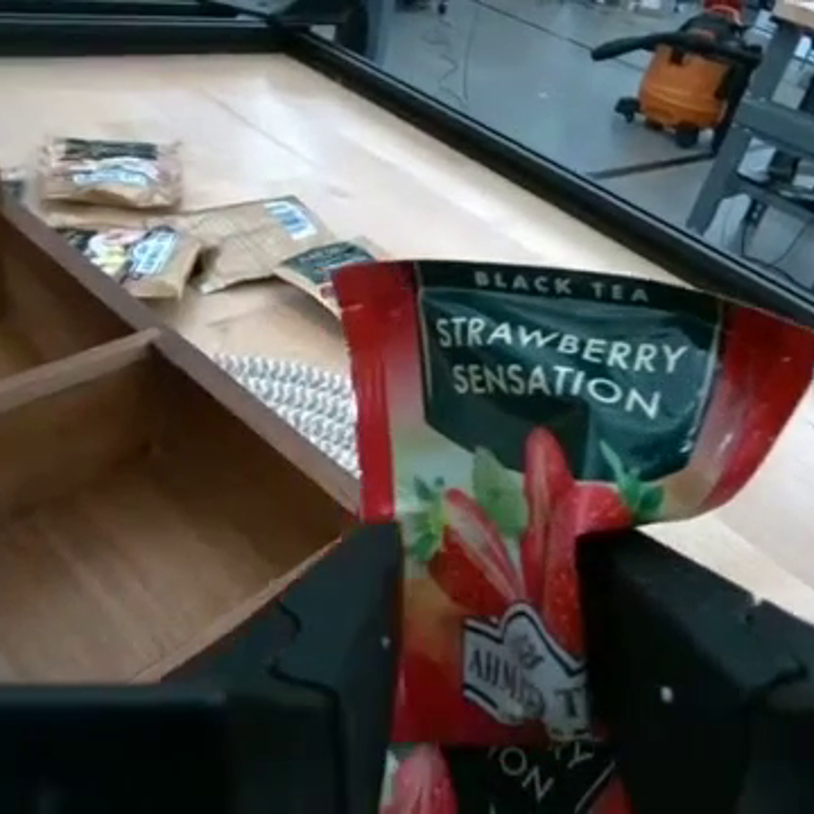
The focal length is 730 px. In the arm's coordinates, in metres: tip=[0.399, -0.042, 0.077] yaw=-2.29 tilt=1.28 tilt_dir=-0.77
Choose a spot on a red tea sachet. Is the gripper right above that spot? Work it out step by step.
Red tea sachet: pixel (561, 487)
Going straight down, the gripper lands at: (488, 534)
Error right in the picture ~ 0.003 m
Error up in the picture ~ -0.012 m (measured parallel to the ground, though from here the point appears above the landing spot)
Picture right, in the arm's axes = (cos(yaw), sin(yaw)) = (cos(-2.29), sin(-2.29)) = (-0.659, -0.752)
Picture up, in the arm's axes = (-sin(yaw), cos(yaw)) = (0.752, -0.659)
Move = error right * picture right + error up * picture up = 0.003 * (-0.659, -0.752) + (-0.012) * (0.752, -0.659) = (-0.011, 0.006) m
Goal = tip + move = (0.399, -0.042) + (-0.011, 0.006) = (0.388, -0.036) m
Distance to move = sqrt((-0.011)**2 + 0.006**2) = 0.013 m
Lined up (within 0.02 m)? 0.013 < 0.02, so yes
